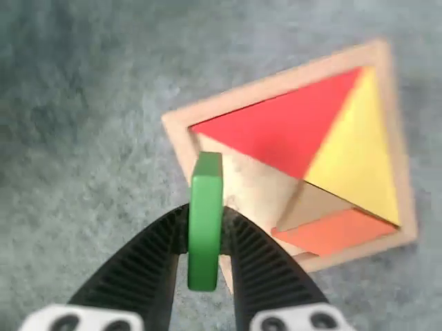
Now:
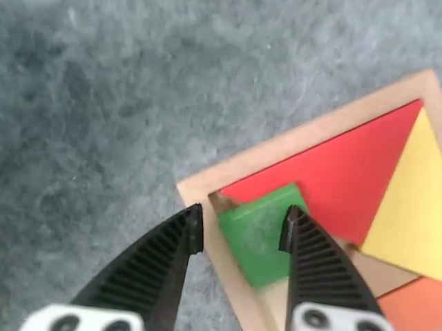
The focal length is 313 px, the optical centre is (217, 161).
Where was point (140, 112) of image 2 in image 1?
[117, 48]
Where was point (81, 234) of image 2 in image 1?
[63, 143]
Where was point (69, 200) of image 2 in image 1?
[54, 114]
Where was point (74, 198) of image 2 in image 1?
[59, 114]
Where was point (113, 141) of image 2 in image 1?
[92, 70]
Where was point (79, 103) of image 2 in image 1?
[64, 32]
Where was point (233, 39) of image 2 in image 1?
out of view
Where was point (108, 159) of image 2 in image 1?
[87, 84]
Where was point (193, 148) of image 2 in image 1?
[159, 85]
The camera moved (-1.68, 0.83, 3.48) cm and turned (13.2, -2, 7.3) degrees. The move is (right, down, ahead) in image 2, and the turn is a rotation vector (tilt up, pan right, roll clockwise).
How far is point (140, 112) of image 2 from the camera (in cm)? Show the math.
Same point in image 1: (117, 48)
Lens distortion: small
With the camera's turn undone = (117, 48) rotated by (-13.2, 2, -7.3) degrees = (125, 137)
Disparity in y = 137 - 112 = 25 px
Pixels from centre = 137 - 161 = -24 px
Depth = (focal length * move down - pixels from centre * move ahead) / disparity = (313 * 0.83 - (-24) * 3.48) / 25 = (259.79 - (-83.52)) / 25 = 343.31 / 25 = 13.7 cm
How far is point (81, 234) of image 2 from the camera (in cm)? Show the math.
Same point in image 1: (63, 143)
Lens distortion: small
With the camera's turn undone = (63, 143) rotated by (-13.2, 2, -7.3) degrees = (77, 234)
Disparity in x = 77 - 81 = -4 px, too small to triangulate
Depth by eye ≈ 14.3 cm
